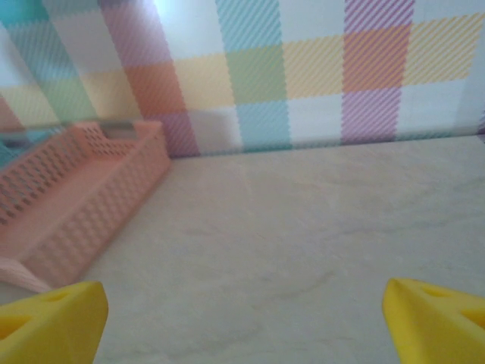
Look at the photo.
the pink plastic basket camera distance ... 0.50 m
